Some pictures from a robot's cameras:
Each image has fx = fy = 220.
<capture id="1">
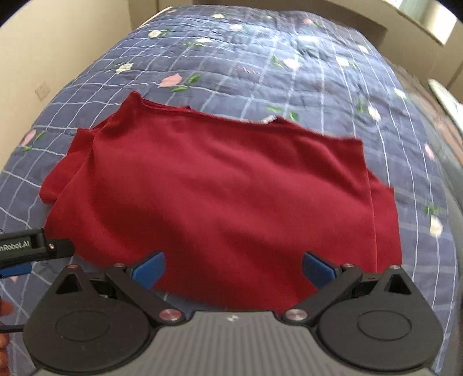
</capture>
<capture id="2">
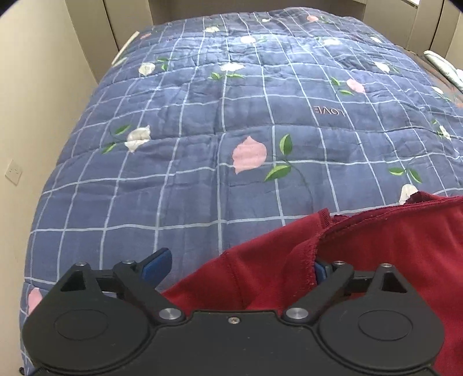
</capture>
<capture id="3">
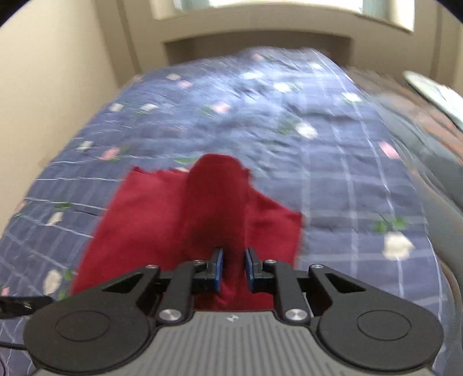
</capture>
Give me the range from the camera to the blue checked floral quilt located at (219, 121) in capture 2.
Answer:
0.285 meters.
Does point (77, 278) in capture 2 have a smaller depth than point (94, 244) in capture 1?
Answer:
Yes.
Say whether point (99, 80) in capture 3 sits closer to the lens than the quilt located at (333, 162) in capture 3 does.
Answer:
No.
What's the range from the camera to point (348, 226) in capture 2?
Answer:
0.165 meters.
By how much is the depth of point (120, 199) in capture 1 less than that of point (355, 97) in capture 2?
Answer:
0.110 meters.
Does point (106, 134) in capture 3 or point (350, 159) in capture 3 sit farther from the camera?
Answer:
Point (106, 134) in capture 3.
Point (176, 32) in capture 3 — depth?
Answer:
1.135 meters.
